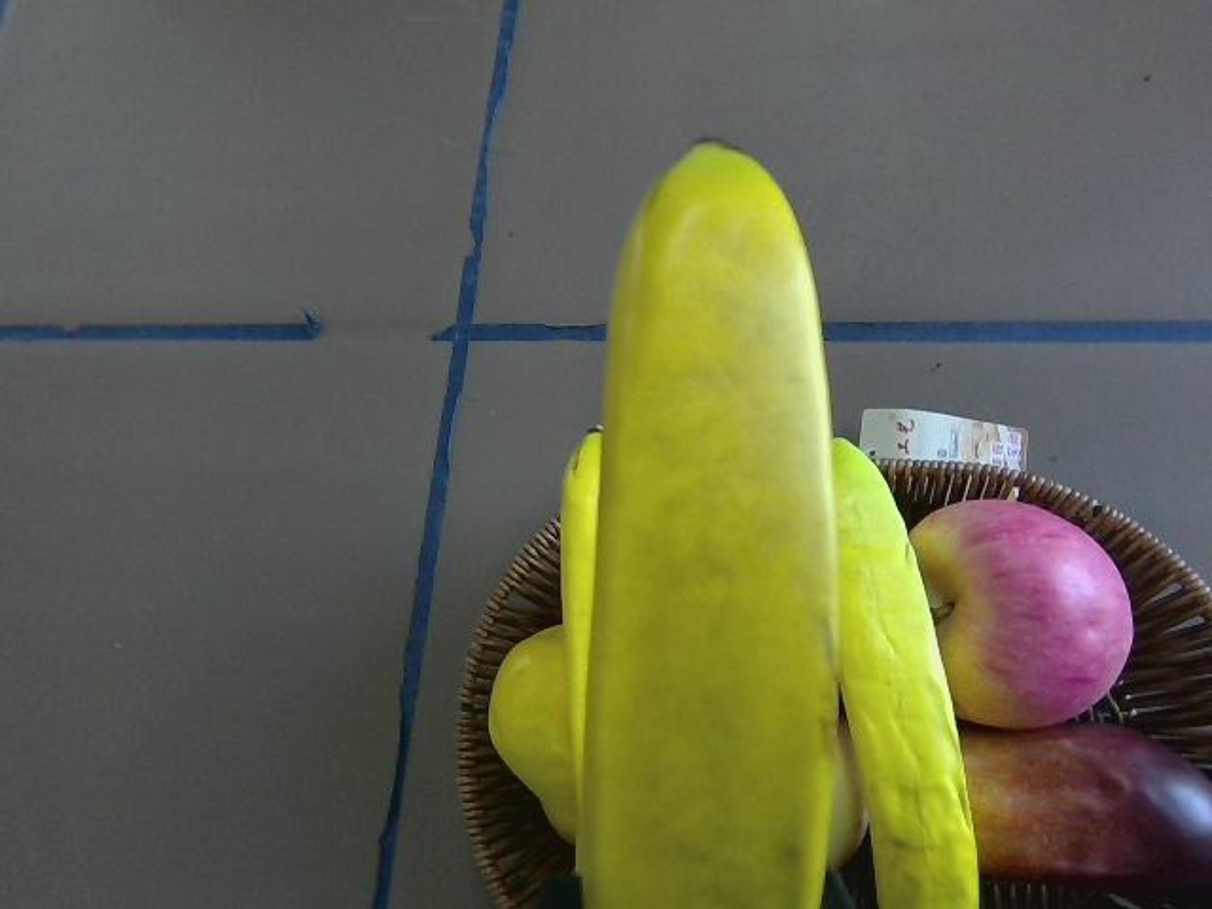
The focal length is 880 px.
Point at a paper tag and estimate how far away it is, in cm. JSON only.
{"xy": [894, 434], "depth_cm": 39.7}
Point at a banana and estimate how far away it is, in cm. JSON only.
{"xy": [712, 682], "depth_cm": 11.3}
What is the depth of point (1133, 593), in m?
0.34
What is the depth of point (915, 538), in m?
0.33
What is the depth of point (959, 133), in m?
0.44
